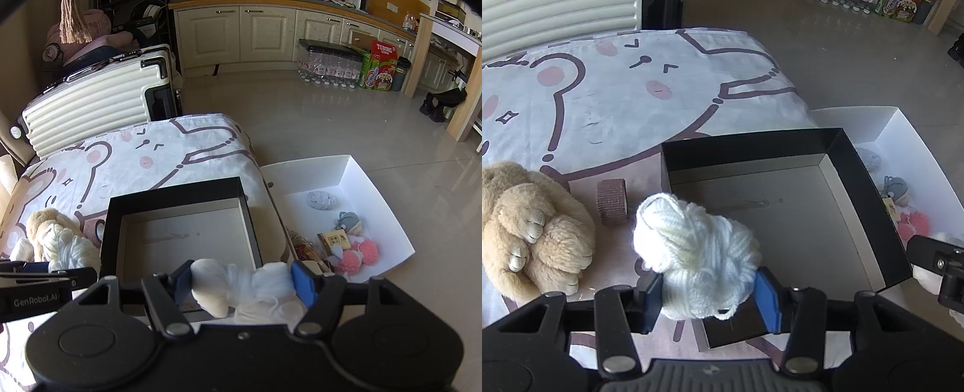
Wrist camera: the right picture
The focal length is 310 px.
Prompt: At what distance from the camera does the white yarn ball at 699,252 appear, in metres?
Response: 0.13 metres

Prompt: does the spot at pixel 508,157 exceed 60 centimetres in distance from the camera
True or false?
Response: False

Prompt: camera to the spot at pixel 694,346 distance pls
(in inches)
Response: 10 inches

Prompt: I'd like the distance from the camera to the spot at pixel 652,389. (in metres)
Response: 0.05 metres

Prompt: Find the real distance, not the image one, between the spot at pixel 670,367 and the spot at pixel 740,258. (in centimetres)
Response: 8 centimetres

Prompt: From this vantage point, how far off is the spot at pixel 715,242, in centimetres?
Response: 13 centimetres

